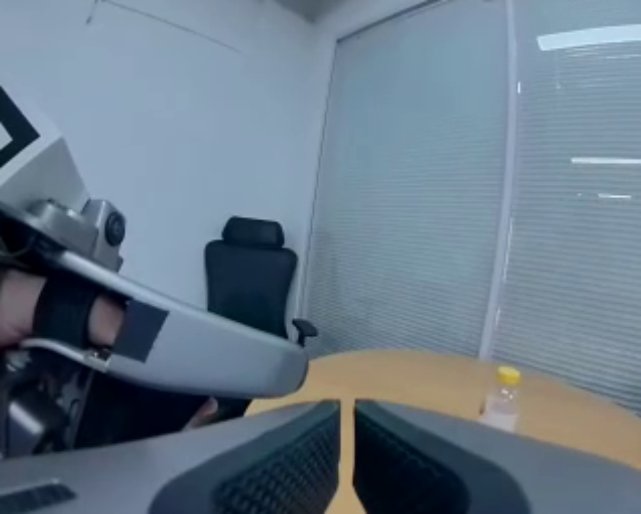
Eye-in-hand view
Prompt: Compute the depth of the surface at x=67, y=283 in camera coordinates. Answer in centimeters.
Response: The camera is separated from the surface at x=67, y=283 by 10.5 cm.

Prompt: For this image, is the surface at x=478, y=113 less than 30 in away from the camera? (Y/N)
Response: N

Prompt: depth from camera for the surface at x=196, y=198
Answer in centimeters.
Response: The camera sees the surface at x=196, y=198 at a depth of 163.0 cm.

